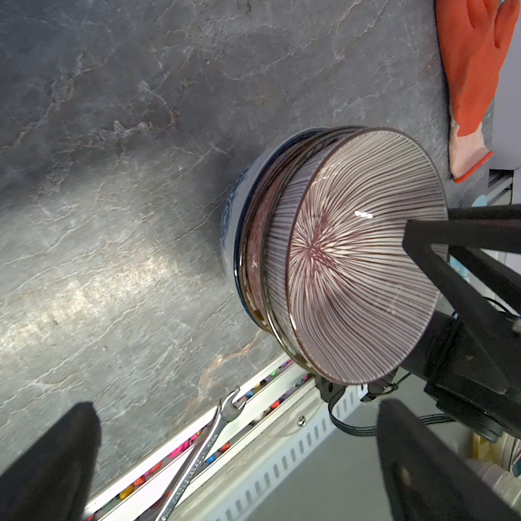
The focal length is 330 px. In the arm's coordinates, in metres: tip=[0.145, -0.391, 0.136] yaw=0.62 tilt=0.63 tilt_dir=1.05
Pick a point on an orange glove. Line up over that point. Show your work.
Orange glove: at (475, 26)
Going straight down, the gripper lands at: (110, 285)
Error right in the picture ≈ 0.335 m
Error up in the picture ≈ 0.179 m
Picture right, in the arm's axes = (cos(yaw), sin(yaw)) = (cos(0.62), sin(0.62)) = (0.814, 0.581)
Picture up, in the arm's axes = (-sin(yaw), cos(yaw)) = (-0.581, 0.814)
Move = error right * picture right + error up * picture up = 0.335 * (0.814, 0.581) + 0.179 * (-0.581, 0.814) = (0.169, 0.340) m
Goal = tip + move = (0.145, -0.391) + (0.169, 0.340) = (0.314, -0.051) m
Distance to move = sqrt(0.169^2 + 0.340^2) = 0.380 m
Lined up before the move (within 0.02 m)? 0.380 >= 0.02, so no
